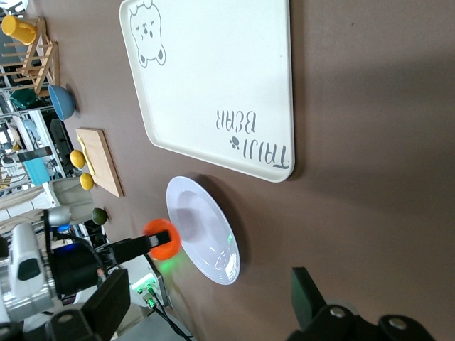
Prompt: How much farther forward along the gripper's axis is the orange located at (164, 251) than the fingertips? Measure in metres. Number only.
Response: 0.38

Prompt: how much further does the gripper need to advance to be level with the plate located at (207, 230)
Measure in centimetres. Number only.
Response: 36

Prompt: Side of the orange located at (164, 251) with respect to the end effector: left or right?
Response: left

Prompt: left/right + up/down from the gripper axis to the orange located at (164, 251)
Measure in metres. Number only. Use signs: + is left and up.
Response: 0.12, -0.15

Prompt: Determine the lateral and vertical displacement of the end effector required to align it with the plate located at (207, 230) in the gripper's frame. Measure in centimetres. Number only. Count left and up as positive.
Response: 3, -10

